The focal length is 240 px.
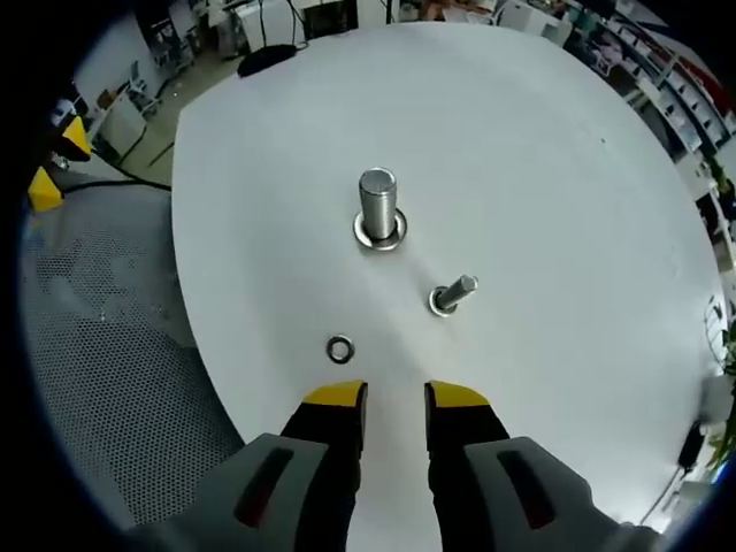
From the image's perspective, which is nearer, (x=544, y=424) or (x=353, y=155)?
(x=544, y=424)

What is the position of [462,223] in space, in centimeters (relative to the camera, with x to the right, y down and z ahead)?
(5.9, -4.1, 18.1)

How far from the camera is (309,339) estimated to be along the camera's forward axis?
157mm

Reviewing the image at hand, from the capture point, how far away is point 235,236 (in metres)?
0.177

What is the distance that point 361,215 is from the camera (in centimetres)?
16.3

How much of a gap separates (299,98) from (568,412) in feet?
1.428

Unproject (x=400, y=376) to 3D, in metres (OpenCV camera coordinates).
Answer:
(0.009, 0.066, 0.152)

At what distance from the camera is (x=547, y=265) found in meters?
0.174

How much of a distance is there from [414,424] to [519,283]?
12.9 centimetres

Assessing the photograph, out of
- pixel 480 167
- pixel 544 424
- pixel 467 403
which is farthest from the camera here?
pixel 480 167

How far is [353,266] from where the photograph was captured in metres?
0.171

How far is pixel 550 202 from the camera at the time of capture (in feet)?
0.627

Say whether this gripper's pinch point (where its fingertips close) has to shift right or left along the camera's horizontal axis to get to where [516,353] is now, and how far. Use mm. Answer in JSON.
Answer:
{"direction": "right", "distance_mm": 84}

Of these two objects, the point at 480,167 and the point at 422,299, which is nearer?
the point at 422,299

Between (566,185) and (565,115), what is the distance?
18.3cm

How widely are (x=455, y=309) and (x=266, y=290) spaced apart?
13.8cm

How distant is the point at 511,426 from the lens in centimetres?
14.0

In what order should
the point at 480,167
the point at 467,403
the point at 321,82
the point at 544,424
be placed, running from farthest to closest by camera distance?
the point at 321,82, the point at 480,167, the point at 544,424, the point at 467,403

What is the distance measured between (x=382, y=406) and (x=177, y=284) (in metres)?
0.217

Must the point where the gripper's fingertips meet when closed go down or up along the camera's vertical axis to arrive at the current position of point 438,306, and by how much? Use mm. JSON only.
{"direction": "up", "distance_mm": 36}

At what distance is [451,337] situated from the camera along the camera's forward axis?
159 millimetres

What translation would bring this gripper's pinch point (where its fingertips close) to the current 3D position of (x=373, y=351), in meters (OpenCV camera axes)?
(-0.021, -0.006, 0.028)

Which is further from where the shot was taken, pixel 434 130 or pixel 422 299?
pixel 434 130

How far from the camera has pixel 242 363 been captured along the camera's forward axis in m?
0.150

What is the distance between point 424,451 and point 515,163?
10.42 inches

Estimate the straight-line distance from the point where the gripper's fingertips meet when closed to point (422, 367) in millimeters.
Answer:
29

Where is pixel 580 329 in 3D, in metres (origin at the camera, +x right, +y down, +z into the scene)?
(0.168, 0.046, 0.160)
